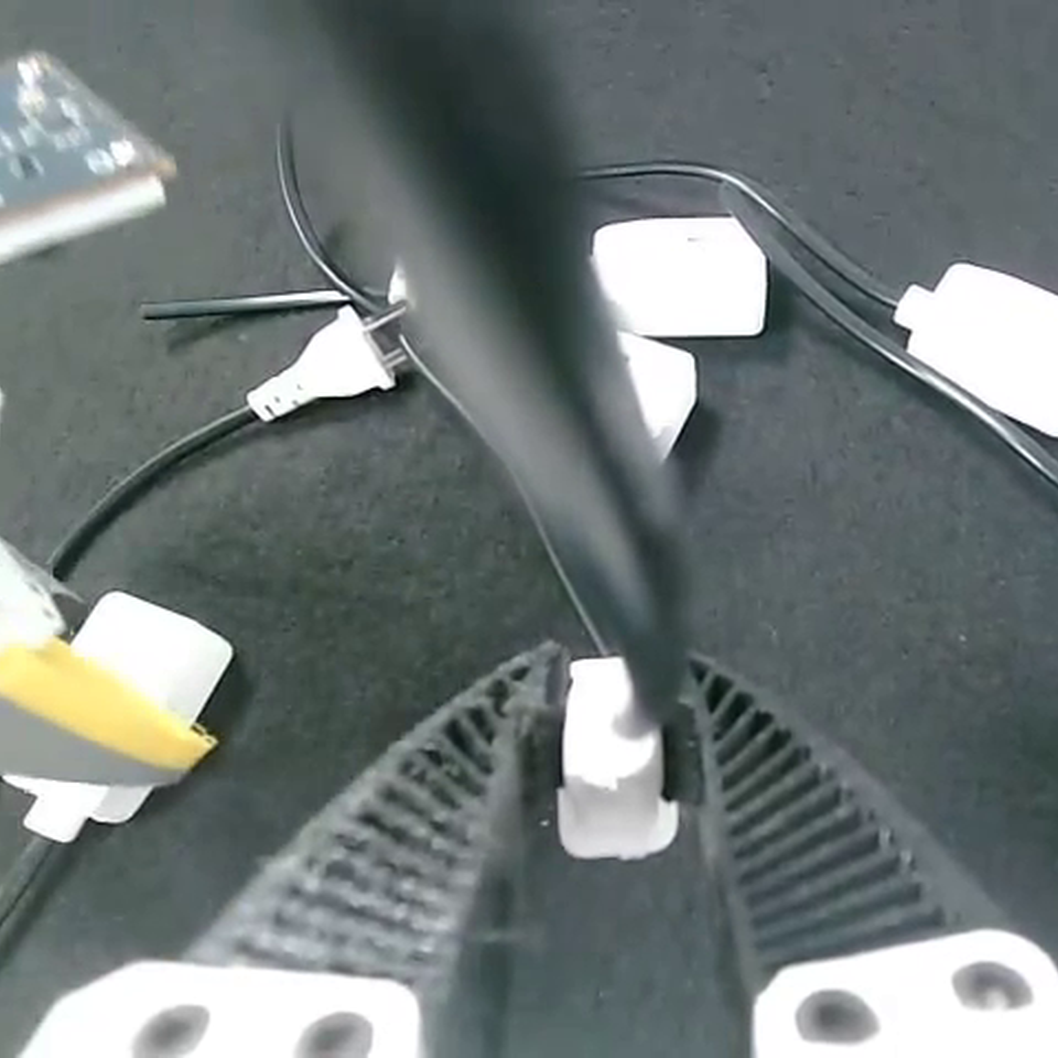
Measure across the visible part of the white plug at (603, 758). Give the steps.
Real span ≈ 1.2 cm
Endpoints: (563, 758), (662, 758)
Span in pixels = 662 - 563 = 99 px
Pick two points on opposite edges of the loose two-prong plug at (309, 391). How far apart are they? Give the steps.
Real span ≈ 3.8 cm
Endpoints: (273, 420), (375, 341)
Span in pixels = √((375 - 273)² + (420 - 341)²) = 129 px
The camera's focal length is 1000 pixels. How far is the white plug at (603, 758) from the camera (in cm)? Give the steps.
Distance from the camera = focal length · real span / span in pixels = 1000 · 1.2 / 99 = 12.1 cm
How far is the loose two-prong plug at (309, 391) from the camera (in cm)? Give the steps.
Distance from the camera = focal length · real span / span in pixels = 1000 · 3.8 / 129 = 29.5 cm
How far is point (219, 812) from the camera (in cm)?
24.3
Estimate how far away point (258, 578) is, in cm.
26.7
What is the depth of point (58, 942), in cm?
23.4
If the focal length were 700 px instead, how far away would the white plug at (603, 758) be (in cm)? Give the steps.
Distance from the camera = focal length · real span / span in pixels = 700 · 1.2 / 99 = 8.5 cm
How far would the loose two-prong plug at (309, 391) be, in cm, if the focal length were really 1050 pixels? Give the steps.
Distance from the camera = focal length · real span / span in pixels = 1050 · 3.8 / 129 = 30.9 cm
